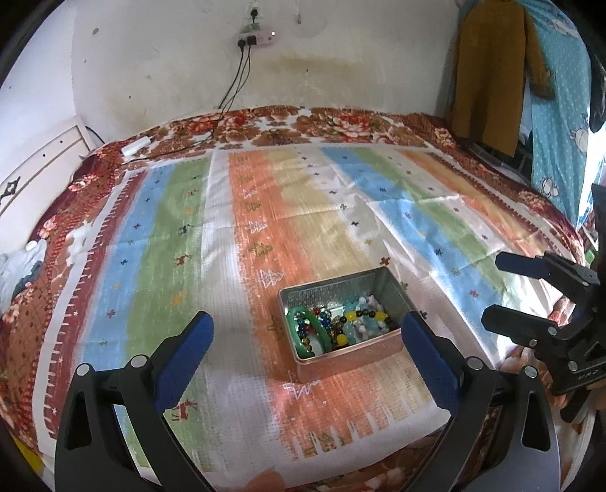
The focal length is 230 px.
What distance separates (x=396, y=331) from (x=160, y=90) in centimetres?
124.1

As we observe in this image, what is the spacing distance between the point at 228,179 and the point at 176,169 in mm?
224

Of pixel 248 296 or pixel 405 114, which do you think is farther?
pixel 405 114

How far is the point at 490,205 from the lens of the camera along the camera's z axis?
59.4 centimetres

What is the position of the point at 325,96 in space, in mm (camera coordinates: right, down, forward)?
(90, -765, 980)

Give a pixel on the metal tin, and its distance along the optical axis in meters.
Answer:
(343,326), 0.282 meters

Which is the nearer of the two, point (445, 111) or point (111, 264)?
point (111, 264)

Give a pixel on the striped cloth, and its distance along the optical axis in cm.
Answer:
[265,212], 47.6 cm

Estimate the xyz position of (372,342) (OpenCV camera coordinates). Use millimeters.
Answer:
(63, 90, 208)

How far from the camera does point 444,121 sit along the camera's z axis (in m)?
1.023

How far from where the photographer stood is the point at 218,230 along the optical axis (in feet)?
1.385

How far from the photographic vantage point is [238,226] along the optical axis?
437mm

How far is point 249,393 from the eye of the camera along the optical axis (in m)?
0.214

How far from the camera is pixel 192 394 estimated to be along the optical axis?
0.663ft

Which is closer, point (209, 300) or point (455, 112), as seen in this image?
point (209, 300)

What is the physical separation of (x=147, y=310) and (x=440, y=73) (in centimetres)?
170.4

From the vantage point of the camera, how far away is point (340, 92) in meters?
0.978

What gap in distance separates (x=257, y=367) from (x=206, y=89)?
111.5 centimetres

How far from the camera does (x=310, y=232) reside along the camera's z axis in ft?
1.420
